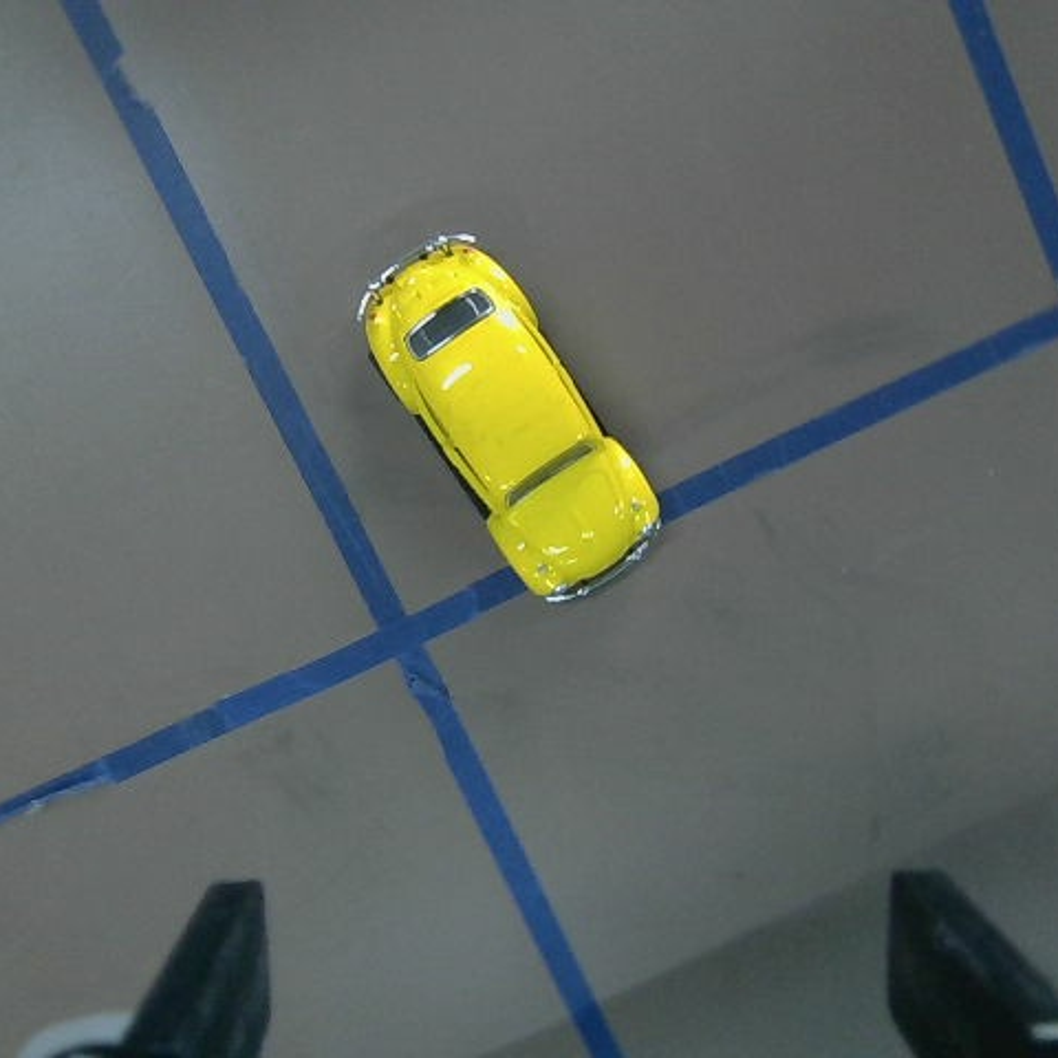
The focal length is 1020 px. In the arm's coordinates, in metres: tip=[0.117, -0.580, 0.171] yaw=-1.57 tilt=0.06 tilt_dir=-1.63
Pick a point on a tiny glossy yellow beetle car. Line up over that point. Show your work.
Tiny glossy yellow beetle car: pixel (510, 439)
Going straight down, the gripper lands at: (500, 660)
Offset right in the picture ≈ 0.001 m
Offset up in the picture ≈ 0.071 m
Picture right, in the arm's axes = (cos(yaw), sin(yaw)) = (cos(-1.57), sin(-1.57)) = (0.001, -1.000)
Picture up, in the arm's axes = (-sin(yaw), cos(yaw)) = (1.000, 0.001)
Move = offset right × picture right + offset up × picture up = 0.001 × (0.001, -1.000) + 0.071 × (1.000, 0.001) = (0.071, -0.001) m
Goal = tip + move = (0.117, -0.580) + (0.071, -0.001) = (0.188, -0.581) m
Length of the move = √(0.071² + (-0.001)²) = 0.071 m
Lined up before moving (within 0.02 m)? 0.071 ≥ 0.02, so no
